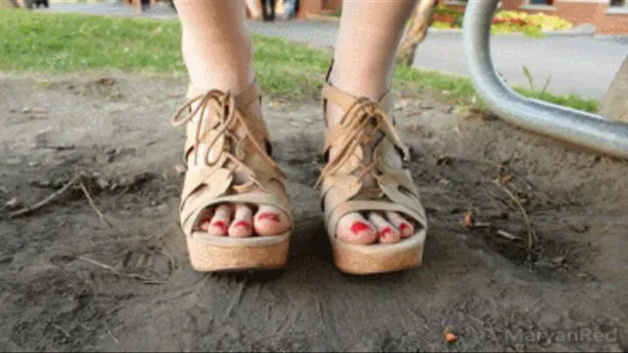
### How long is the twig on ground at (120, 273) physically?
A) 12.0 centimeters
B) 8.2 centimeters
B

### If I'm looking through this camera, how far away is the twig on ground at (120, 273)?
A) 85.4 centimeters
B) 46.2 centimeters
A

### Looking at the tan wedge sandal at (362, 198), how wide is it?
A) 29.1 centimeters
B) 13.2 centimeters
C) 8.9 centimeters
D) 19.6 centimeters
C

